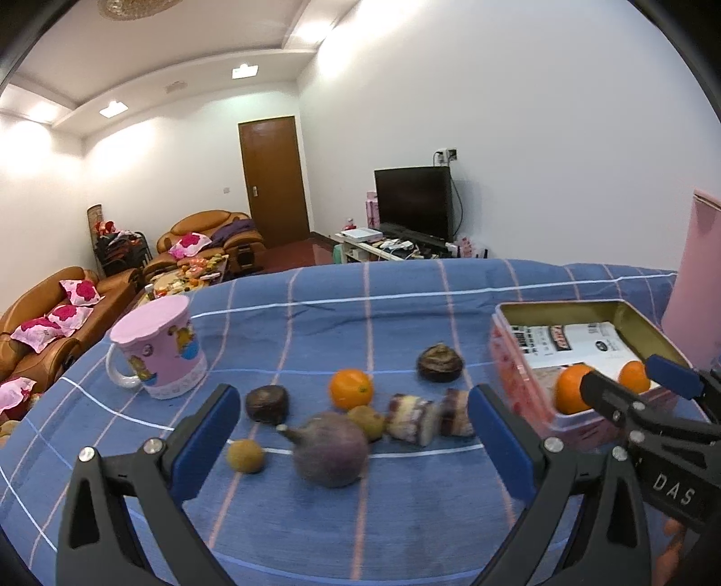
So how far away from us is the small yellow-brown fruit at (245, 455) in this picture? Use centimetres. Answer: 16.0 cm
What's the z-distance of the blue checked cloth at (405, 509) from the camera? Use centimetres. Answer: 13.3 cm
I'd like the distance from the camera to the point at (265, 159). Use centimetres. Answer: 365.5 cm
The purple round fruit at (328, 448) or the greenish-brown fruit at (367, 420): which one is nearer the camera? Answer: the purple round fruit
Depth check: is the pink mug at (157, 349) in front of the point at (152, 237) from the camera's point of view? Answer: yes
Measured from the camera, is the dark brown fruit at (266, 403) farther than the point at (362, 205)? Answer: no
